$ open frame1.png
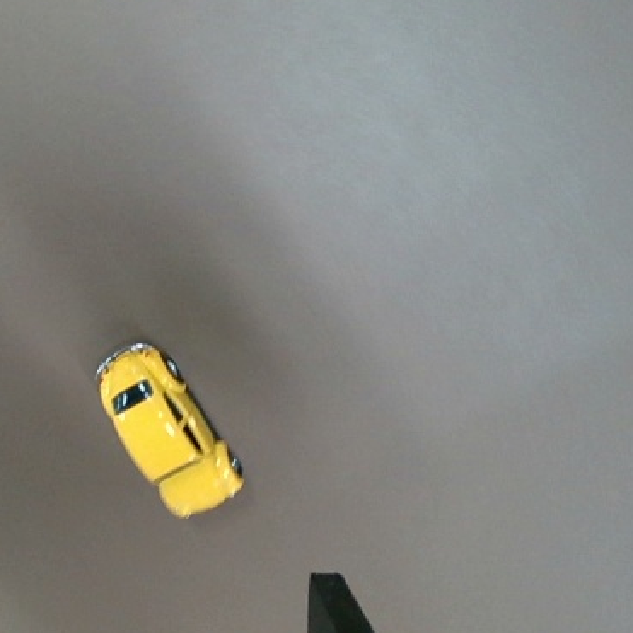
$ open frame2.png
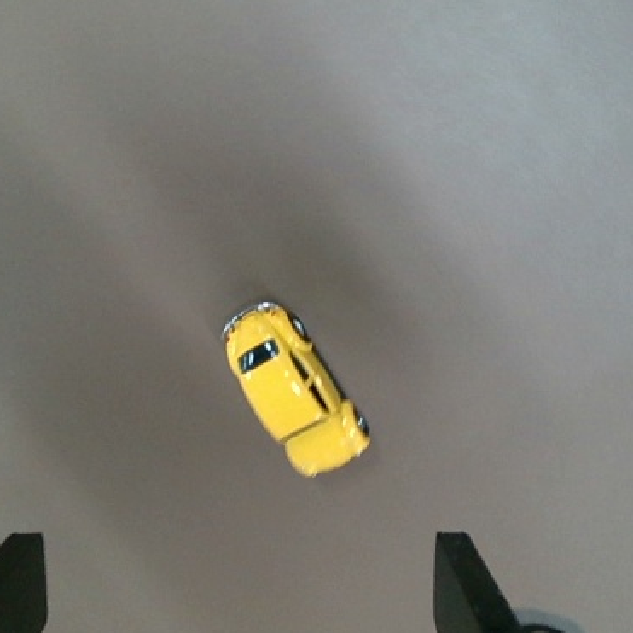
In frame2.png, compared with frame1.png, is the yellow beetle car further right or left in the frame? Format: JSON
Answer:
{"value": "right"}
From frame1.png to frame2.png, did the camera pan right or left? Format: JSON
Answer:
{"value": "left"}
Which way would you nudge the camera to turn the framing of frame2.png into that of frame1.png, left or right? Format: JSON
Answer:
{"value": "right"}
